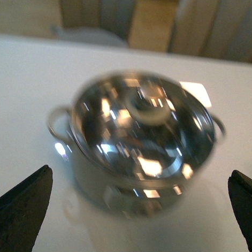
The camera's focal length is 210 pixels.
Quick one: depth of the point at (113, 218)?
around 37.1 cm
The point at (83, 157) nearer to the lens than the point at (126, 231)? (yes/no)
yes
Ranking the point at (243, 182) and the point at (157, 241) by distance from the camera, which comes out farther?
the point at (157, 241)
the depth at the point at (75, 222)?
around 35.6 cm
